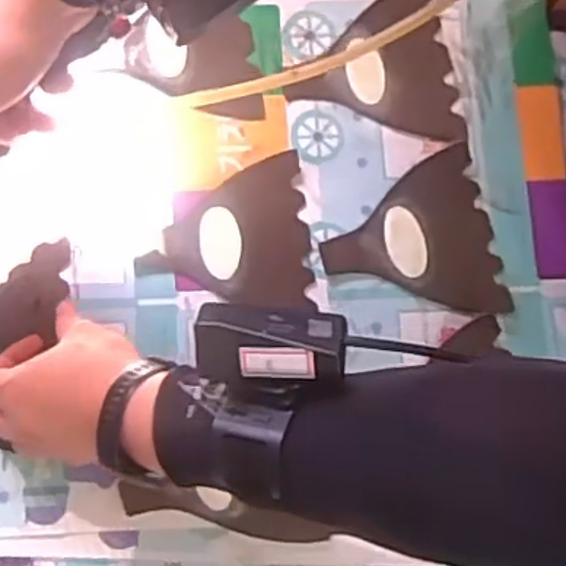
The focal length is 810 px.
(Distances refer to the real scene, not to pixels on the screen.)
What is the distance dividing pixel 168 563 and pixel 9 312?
0.646 ft

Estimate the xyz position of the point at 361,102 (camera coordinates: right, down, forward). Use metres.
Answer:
(0.056, -0.133, 0.605)

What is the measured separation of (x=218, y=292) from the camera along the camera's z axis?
565mm

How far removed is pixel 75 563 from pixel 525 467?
32.1 cm

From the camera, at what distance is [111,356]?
455mm

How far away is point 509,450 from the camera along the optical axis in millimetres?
349

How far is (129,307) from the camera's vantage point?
1.813 ft

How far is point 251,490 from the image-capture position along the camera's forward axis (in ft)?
1.309

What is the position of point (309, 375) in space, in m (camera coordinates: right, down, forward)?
(0.011, 0.042, 0.380)

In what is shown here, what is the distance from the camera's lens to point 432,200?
60.4 cm

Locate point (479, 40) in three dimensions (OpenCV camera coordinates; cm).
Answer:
(14.4, -18.2, 62.2)

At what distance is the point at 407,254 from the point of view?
595mm

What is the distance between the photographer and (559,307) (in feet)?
2.025

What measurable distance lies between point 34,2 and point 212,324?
0.541 ft

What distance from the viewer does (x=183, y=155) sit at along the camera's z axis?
0.578m
